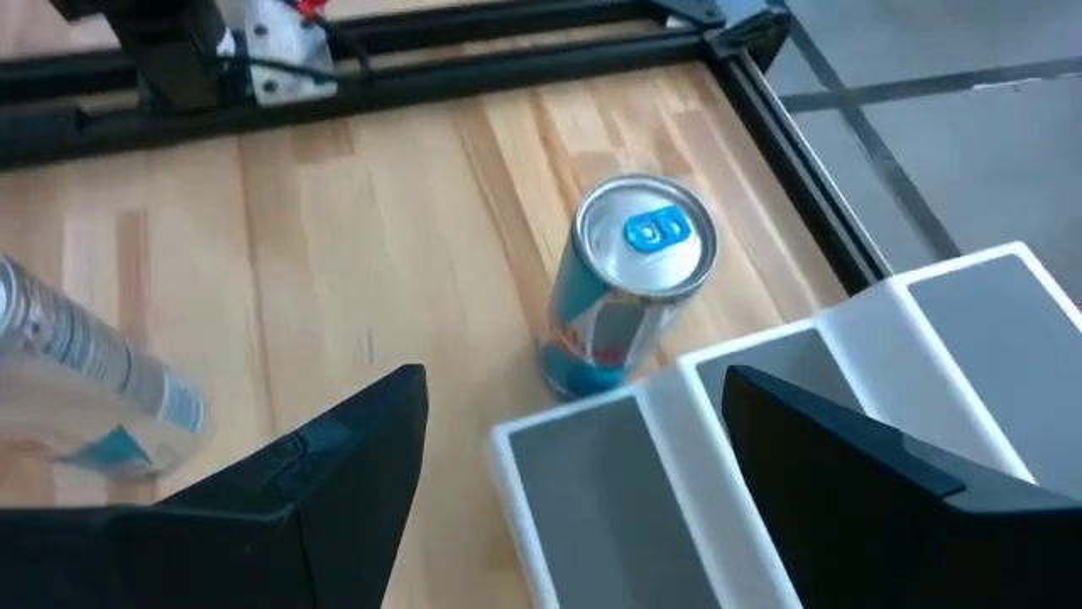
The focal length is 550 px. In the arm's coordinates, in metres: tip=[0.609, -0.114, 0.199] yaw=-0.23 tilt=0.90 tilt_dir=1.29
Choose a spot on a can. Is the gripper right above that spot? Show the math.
Can: at (639, 251)
Spot straight below the gripper: (539, 521)
Error right in the picture: about 0.027 m
Error up in the picture: about 0.073 m
Picture right, in the arm's axes = (cos(yaw), sin(yaw)) = (cos(-0.23), sin(-0.23)) = (0.974, -0.228)
Picture up, in the arm's axes = (-sin(yaw), cos(yaw)) = (0.228, 0.974)
Move = error right * picture right + error up * picture up = 0.027 * (0.974, -0.228) + 0.073 * (0.228, 0.974) = (0.043, 0.065) m
New position = tip + move = (0.609, -0.114) + (0.043, 0.065) = (0.652, -0.049) m
Length of the move = sqrt(0.043^2 + 0.065^2) = 0.078 m
Lined up (within 0.02 m)? 0.078 >= 0.02, so no
